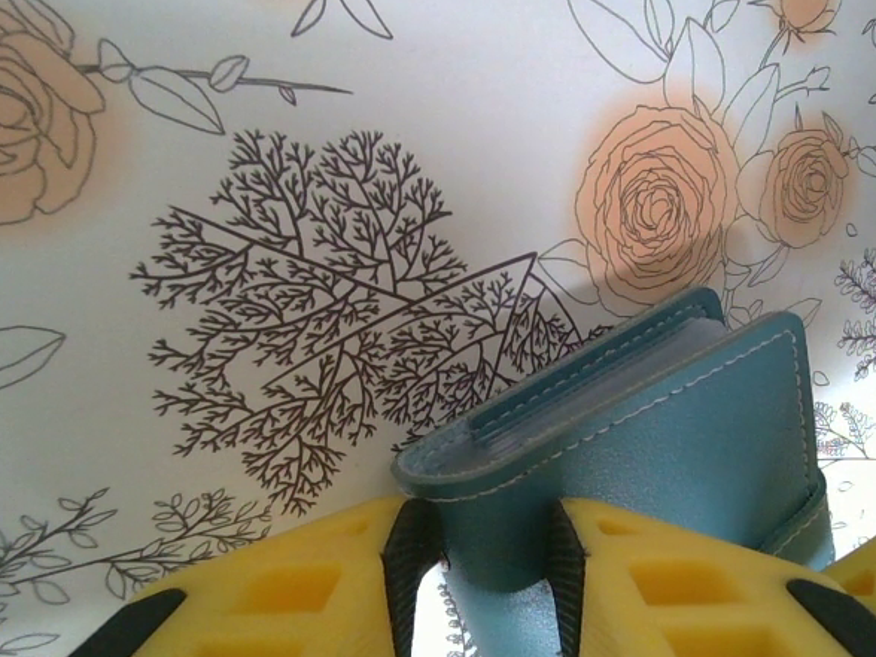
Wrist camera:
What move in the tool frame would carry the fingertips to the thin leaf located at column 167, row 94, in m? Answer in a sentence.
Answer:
In the end effector's own frame, reaching the thin leaf located at column 167, row 94 takes a move of 0.042 meters to the left, 0.064 meters up and 0.011 meters forward.
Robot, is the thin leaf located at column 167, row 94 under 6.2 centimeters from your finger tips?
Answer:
no
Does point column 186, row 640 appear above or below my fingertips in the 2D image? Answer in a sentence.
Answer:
In the 2D image, point column 186, row 640 is below the fingertips.
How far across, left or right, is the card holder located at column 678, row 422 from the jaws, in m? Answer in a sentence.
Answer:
The horizontal offset in the image from the tool tip to the card holder located at column 678, row 422 is 0.032 meters to the right.
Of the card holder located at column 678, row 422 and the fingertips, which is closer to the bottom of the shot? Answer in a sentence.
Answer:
The fingertips are nearer the bottom of the shot than the card holder located at column 678, row 422.
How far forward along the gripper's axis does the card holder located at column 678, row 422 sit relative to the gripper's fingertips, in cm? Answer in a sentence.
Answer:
Along the tool axis, the card holder located at column 678, row 422 sits beyond the tool tip by 0.9 centimeters.
